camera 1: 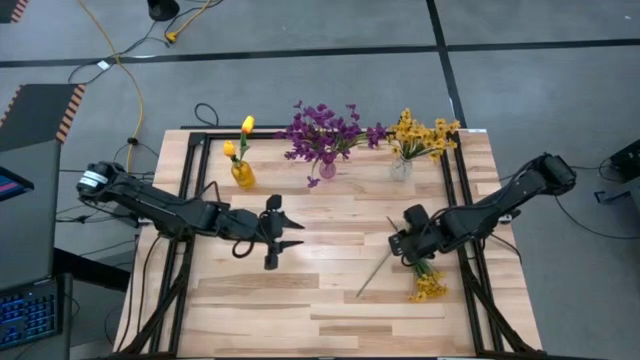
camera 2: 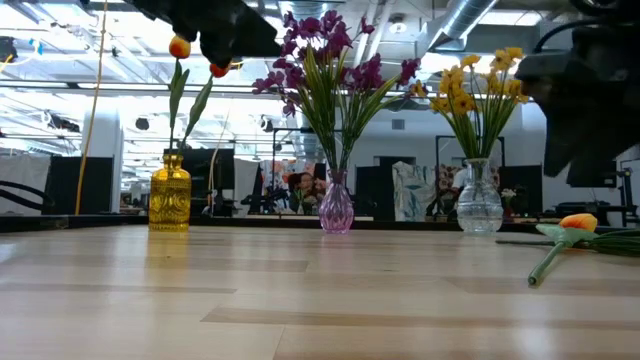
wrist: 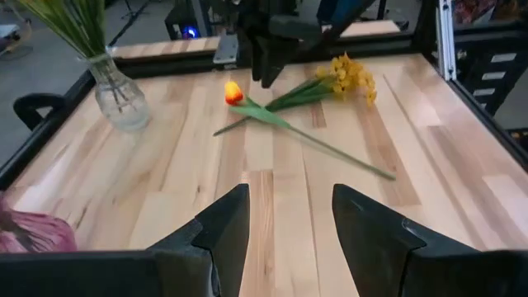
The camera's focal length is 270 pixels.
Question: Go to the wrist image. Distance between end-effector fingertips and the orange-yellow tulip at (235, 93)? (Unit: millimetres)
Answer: 389 mm.

